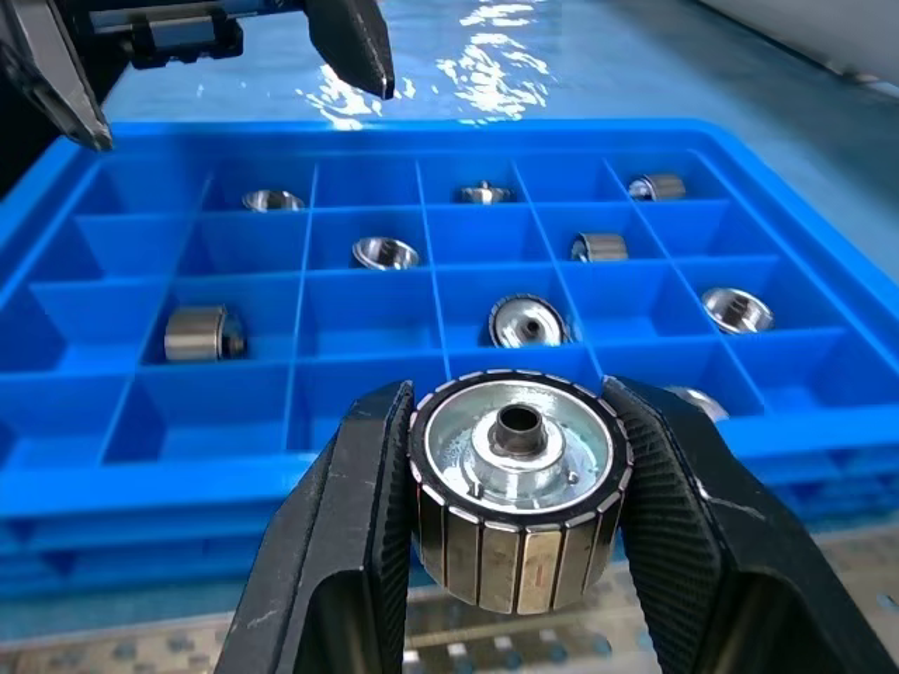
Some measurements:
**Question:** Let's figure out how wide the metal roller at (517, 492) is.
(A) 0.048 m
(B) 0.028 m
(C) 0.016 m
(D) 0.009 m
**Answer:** (B) 0.028 m

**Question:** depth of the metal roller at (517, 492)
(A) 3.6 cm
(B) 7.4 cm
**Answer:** (B) 7.4 cm

